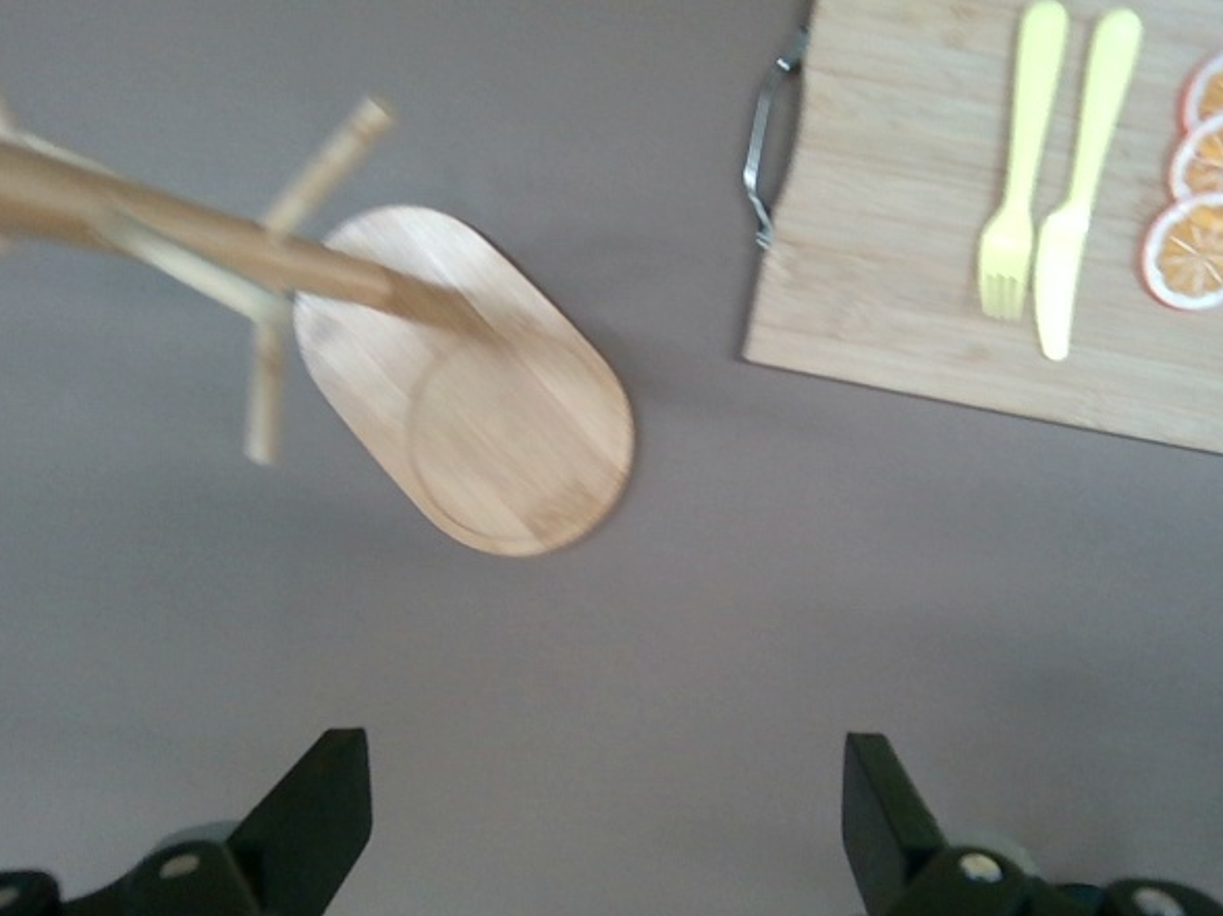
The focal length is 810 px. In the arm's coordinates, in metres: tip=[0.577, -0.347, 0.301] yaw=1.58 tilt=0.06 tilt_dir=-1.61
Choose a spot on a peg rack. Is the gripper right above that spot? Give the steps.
Peg rack: pixel (495, 381)
Going straight down, the gripper lands at: (670, 536)
Offset right in the image ≈ -0.097 m
Offset up in the image ≈ 0.091 m
Image right, in the arm's axes = (cos(yaw), sin(yaw)) = (cos(1.58), sin(1.58)) = (-0.009, 1.000)
Image up, in the arm's axes = (-sin(yaw), cos(yaw)) = (-1.000, -0.009)
Move = offset right × image right + offset up × image up = -0.097 × (-0.009, 1.000) + 0.091 × (-1.000, -0.009) = (-0.090, -0.098) m
Goal = tip + move = (0.577, -0.347) + (-0.090, -0.098) = (0.487, -0.445) m
Length of the move = √((-0.090)² + (-0.098)²) = 0.133 m
Lined up (within 0.02 m)? 0.133 ≥ 0.02, so no
